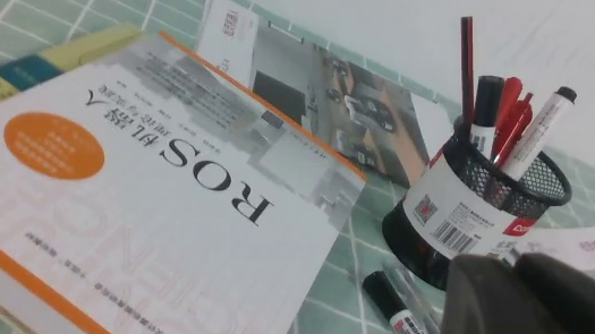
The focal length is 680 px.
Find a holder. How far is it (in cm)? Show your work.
Pixel: (466, 207)
Edge pixels: (433, 158), (508, 249)
Size in pixels = sqrt((508 - 433)**2 + (249 - 158)**2) = 118 px
Physical size ~ 8.0 cm
Distance = focal length * physical size / size in pixels = 680 * 8.0 / 118 = 46.1 cm
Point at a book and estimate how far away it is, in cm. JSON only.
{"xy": [116, 203], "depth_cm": 34.8}
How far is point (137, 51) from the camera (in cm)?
47.6
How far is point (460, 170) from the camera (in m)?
0.463
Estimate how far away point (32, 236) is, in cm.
30.6
